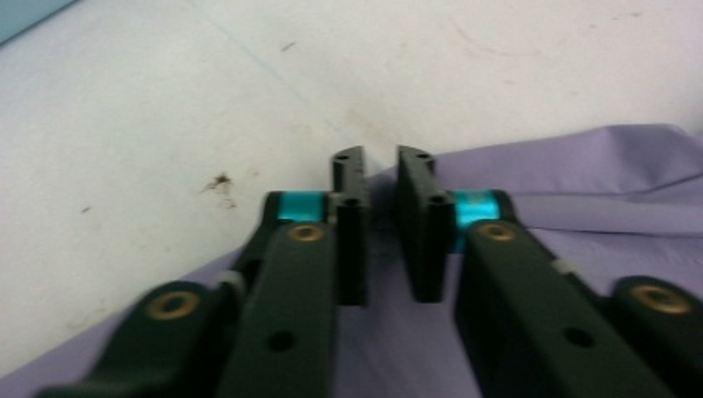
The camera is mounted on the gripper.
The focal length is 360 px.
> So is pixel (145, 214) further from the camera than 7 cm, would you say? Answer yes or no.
yes
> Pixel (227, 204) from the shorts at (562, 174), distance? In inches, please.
roughly 4.0 in
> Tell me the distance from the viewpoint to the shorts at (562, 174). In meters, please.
roughly 0.103 m
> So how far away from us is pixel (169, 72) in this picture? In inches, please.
roughly 5.2 in
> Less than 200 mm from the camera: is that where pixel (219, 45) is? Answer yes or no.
yes
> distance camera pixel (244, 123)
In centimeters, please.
roughly 12.5 cm
